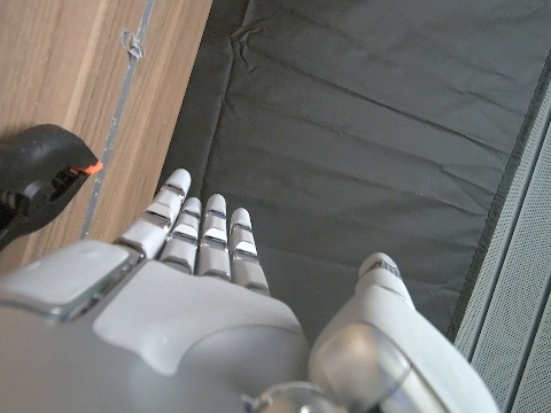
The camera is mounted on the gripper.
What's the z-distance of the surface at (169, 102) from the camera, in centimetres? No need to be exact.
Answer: 45 centimetres.
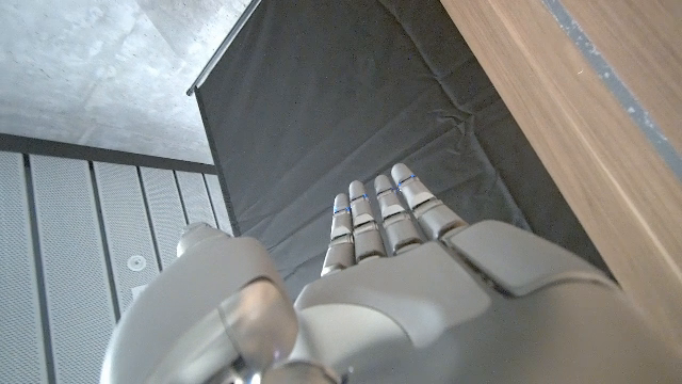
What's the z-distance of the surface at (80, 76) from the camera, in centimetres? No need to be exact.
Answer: 88 centimetres.
